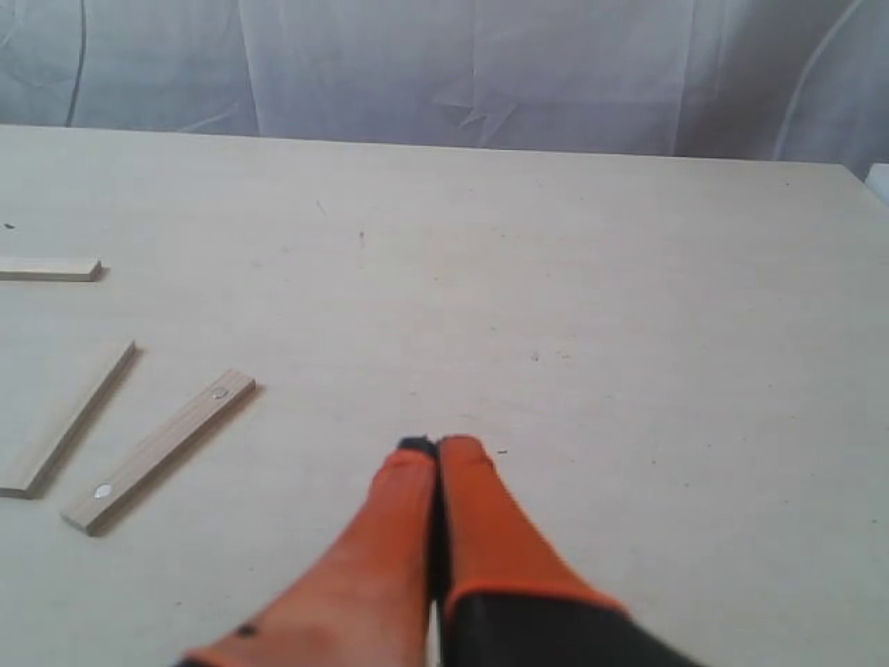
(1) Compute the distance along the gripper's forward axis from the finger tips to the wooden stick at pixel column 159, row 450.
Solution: around 19.6 centimeters
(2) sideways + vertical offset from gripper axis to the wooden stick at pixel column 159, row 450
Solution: 13.8 centimeters left and 11.7 centimeters down
